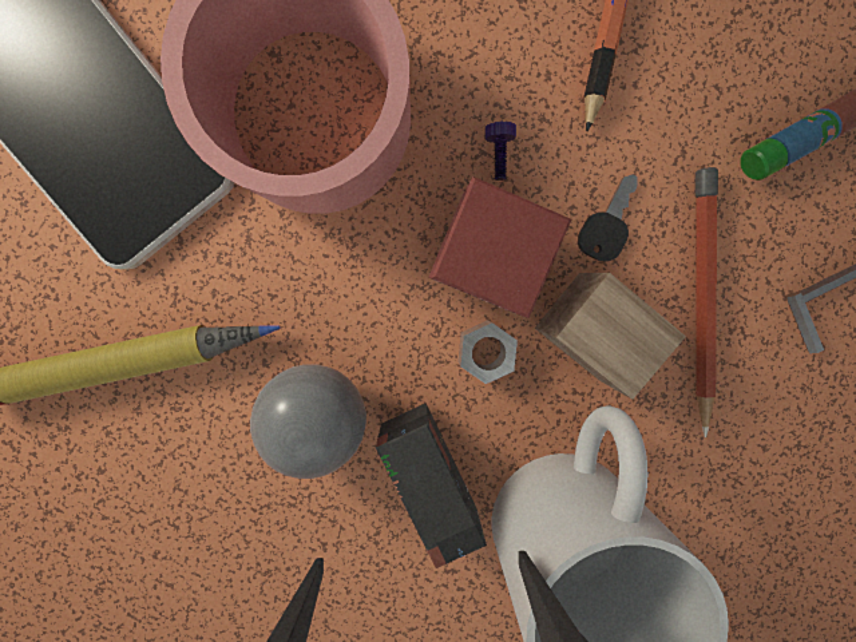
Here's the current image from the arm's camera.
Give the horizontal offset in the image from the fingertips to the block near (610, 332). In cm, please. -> right by 8.1
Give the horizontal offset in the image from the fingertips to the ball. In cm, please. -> left by 4.5
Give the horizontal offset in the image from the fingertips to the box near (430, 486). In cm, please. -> right by 0.4
